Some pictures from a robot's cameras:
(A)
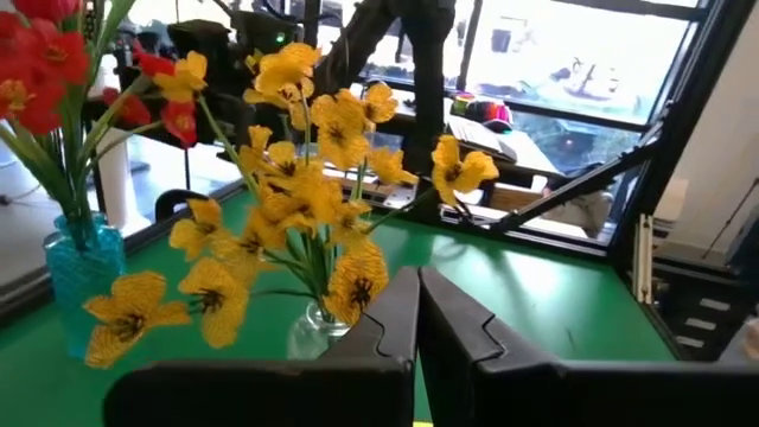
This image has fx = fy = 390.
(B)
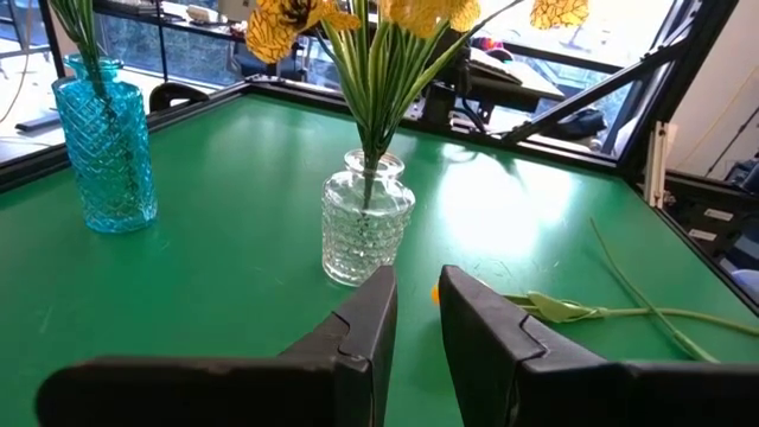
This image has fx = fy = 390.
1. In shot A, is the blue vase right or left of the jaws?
left
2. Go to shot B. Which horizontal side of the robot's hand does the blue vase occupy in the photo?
left
